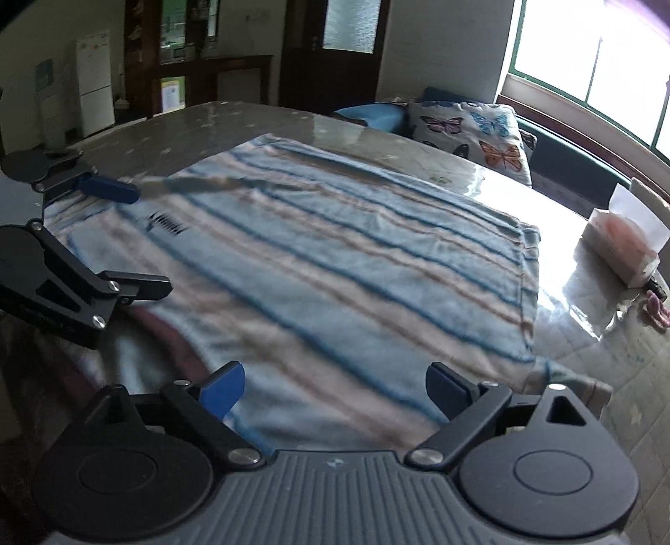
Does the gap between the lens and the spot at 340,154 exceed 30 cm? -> Yes.
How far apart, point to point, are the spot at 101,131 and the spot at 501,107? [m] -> 4.496
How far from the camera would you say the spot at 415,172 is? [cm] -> 42.5
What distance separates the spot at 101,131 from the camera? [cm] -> 288.1
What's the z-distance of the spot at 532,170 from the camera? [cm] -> 143.4
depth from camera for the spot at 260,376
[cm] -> 16.3
